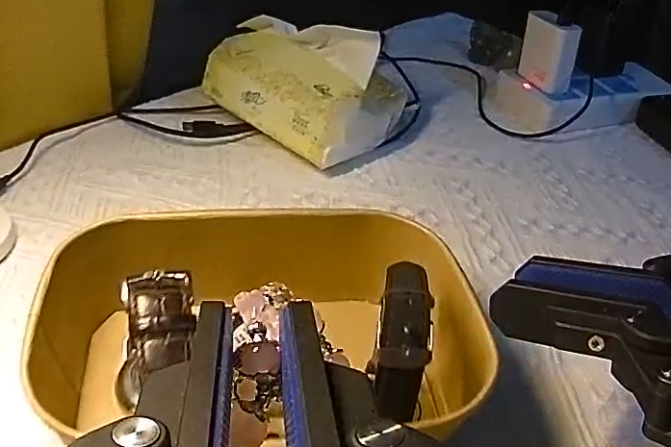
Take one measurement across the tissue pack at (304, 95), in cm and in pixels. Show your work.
Physical size ≈ 9.1 cm
Opposite edges: (275, 141), (347, 28)
Apparent size = sqrt((347 - 275)^2 + (141 - 28)^2) = 134 px
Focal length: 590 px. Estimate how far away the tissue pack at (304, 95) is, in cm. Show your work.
Depth = focal length * physical size / apparent size = 590 * 9.1 / 134 = 40.1 cm
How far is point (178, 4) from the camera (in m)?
0.49
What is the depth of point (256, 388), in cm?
11.9
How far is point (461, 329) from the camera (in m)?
0.21
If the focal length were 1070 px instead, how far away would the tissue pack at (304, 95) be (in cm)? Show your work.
Depth = focal length * physical size / apparent size = 1070 * 9.1 / 134 = 72.7 cm
